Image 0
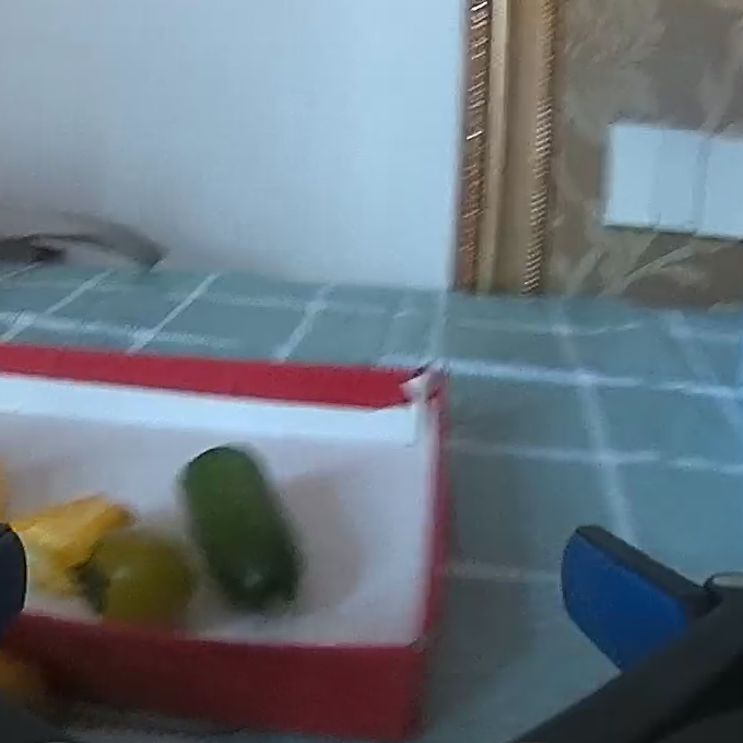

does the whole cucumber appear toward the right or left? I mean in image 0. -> left
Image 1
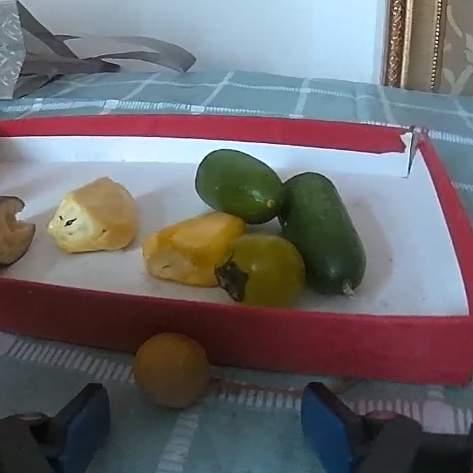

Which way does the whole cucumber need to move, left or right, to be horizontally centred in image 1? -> left
